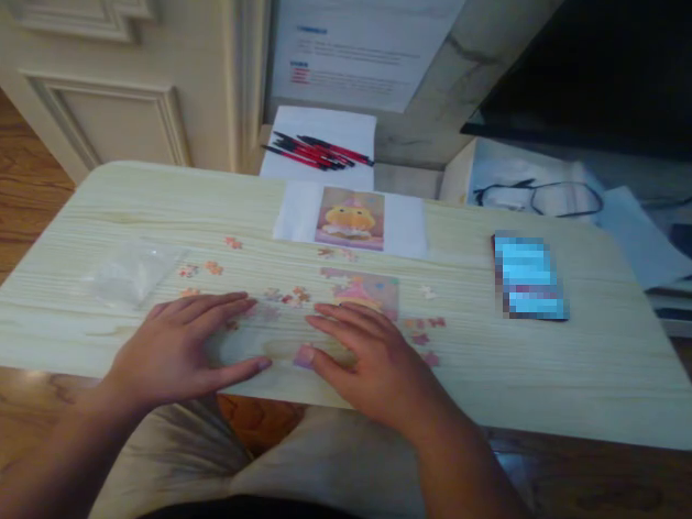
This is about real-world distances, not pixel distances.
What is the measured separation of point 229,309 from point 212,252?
0.422 feet

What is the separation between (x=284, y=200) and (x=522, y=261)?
0.345 m

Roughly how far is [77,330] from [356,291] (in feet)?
1.032

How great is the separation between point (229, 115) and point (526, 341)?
2.568 ft

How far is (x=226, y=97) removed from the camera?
70.1 cm

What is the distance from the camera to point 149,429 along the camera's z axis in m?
0.420

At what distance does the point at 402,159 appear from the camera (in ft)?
3.135

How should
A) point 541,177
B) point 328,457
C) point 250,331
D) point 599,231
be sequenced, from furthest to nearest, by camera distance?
point 541,177
point 599,231
point 328,457
point 250,331

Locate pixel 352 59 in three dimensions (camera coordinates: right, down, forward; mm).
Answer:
(7, -503, 677)

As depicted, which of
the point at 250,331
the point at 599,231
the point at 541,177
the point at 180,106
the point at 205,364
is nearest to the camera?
the point at 205,364

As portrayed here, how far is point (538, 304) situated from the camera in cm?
46.5

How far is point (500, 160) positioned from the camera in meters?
0.903

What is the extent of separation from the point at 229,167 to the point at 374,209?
54.7cm

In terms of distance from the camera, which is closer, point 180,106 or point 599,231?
point 599,231

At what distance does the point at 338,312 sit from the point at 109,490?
0.384 meters

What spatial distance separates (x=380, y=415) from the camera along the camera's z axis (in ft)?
0.960

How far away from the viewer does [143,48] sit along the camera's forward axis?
59.7 centimetres

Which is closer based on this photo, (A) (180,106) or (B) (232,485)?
(B) (232,485)

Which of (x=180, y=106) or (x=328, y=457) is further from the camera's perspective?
(x=180, y=106)

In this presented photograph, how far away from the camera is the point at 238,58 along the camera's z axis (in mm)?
622

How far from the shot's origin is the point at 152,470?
0.382 m

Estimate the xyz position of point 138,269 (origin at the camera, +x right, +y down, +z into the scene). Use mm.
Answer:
(-244, 15, 373)

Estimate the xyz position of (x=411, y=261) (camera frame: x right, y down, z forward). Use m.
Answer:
(0.082, 0.004, 0.484)
